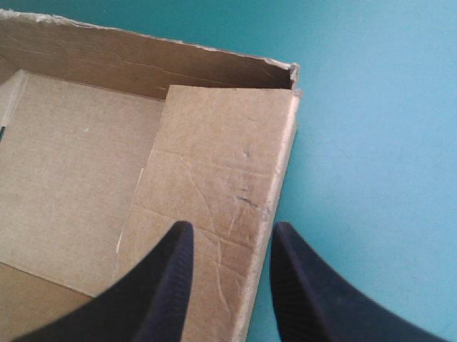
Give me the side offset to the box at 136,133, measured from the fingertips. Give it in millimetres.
Left: 80 millimetres
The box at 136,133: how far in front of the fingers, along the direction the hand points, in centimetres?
Approx. 18.4 centimetres
